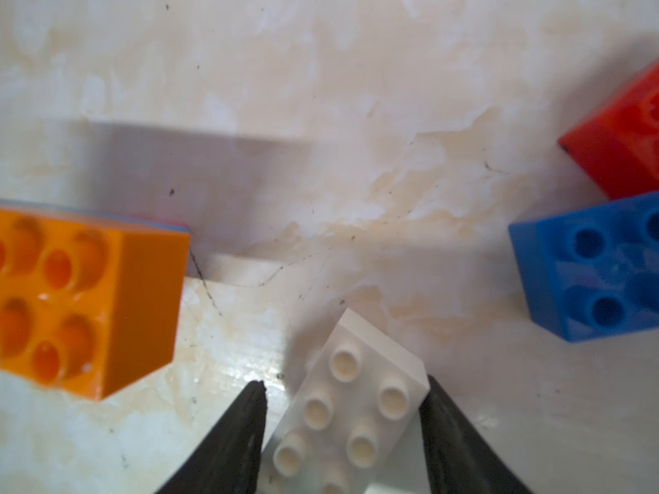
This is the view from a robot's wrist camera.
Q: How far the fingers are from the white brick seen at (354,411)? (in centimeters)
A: 1.4 cm.
